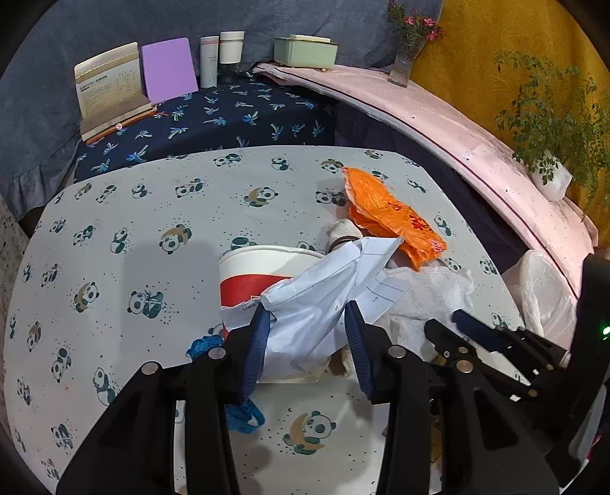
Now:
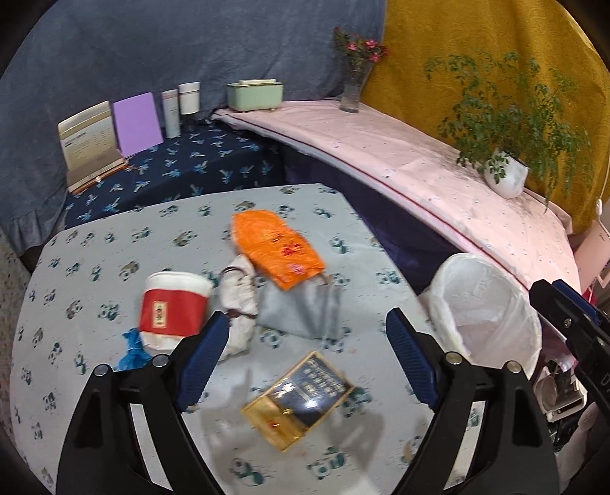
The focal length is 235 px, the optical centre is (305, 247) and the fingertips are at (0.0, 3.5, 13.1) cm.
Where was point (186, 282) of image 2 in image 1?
[299, 261]
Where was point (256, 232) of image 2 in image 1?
[370, 197]
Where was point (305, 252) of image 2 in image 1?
[430, 228]
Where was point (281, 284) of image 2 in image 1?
[416, 262]
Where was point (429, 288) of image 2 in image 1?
[518, 282]
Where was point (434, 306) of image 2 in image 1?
[526, 300]
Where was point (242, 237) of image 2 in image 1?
[360, 198]
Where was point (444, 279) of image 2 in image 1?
[531, 273]
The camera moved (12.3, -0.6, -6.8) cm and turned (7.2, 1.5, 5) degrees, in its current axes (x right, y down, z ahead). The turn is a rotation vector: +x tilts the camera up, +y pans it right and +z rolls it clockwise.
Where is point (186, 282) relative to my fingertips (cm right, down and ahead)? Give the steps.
In image 1: (299, 261)
Lens distortion: too large to triangulate
Depth ≈ 22.0 cm
Right of the camera ≈ -12.4 cm
Down from the camera ≈ 3.6 cm
From the fingertips = (right, down, depth) − fingertips = (-12.4, 3.6, 22.0) − (0.0, 3.5, 13.1) = (-12.4, 0.1, 8.9) cm
Between the fingers? no
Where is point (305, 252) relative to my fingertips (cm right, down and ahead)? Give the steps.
In image 1: (430, 228)
Lens distortion: too large to triangulate
Depth ≈ 28.7 cm
Right of the camera = (x − centre x) × depth ÷ focal length = (305 − 305) × 28.7 ÷ 235 = 0.0 cm
Down from the camera = (y − centre y) × depth ÷ focal length = (252 − 247) × 28.7 ÷ 235 = 0.6 cm
From the fingertips = (right, down, depth) − fingertips = (0.0, 0.6, 28.7) − (0.0, 3.5, 13.1) = (0.0, -2.9, 15.6) cm
Between the fingers? no
